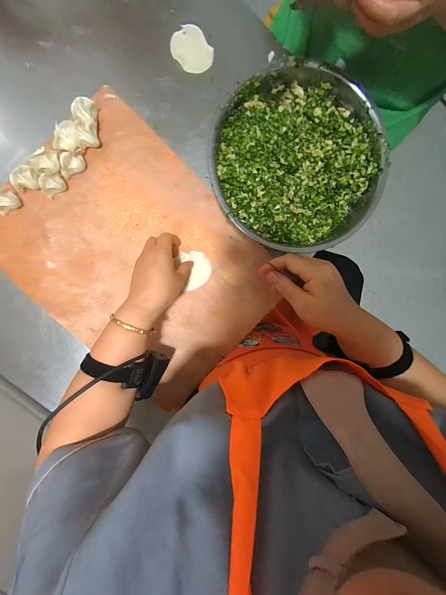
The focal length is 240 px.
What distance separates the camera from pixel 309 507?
16.8 centimetres

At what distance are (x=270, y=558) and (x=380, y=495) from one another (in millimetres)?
81

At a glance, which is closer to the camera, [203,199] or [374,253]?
[203,199]

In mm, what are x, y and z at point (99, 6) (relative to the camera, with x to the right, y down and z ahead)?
(-212, -502, 407)

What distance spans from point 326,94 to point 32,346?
2.168ft

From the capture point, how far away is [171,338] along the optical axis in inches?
17.40

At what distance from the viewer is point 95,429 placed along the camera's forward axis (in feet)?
0.97

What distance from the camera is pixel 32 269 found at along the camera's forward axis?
41.0 centimetres

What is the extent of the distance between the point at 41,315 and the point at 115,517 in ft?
1.27

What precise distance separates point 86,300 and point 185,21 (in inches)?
20.72

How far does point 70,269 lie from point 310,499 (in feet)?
1.50

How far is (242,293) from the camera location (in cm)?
45.3

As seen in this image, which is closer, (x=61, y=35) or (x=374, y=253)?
(x=61, y=35)

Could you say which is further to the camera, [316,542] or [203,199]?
[203,199]

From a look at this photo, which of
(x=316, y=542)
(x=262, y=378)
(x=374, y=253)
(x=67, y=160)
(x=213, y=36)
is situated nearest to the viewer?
(x=316, y=542)

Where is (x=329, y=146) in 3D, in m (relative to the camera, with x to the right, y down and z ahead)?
(0.181, -0.257, 0.402)

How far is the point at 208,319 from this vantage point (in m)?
0.45

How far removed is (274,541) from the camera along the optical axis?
156 millimetres

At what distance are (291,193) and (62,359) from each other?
0.50 meters

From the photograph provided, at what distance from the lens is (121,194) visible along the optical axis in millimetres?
419

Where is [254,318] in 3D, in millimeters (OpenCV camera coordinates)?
(61, 42, 461)

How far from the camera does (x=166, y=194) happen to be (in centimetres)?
42.8

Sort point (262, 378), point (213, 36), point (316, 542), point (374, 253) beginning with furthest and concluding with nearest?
point (374, 253)
point (213, 36)
point (262, 378)
point (316, 542)
